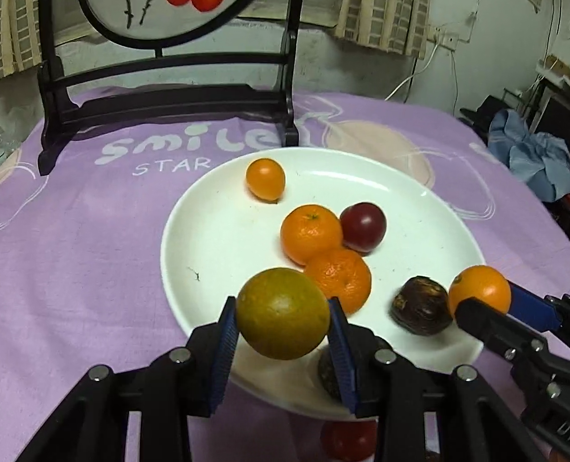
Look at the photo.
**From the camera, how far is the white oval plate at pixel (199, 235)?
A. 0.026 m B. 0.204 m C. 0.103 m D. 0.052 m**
B.

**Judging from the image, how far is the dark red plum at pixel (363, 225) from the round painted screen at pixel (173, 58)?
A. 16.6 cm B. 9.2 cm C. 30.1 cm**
C.

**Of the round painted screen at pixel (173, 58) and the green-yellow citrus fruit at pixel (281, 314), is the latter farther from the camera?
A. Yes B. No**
B.

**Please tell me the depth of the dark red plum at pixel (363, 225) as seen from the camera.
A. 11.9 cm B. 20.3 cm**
B.

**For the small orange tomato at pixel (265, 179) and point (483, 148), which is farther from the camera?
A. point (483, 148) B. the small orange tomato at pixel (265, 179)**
A.

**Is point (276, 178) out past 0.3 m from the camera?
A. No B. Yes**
A.

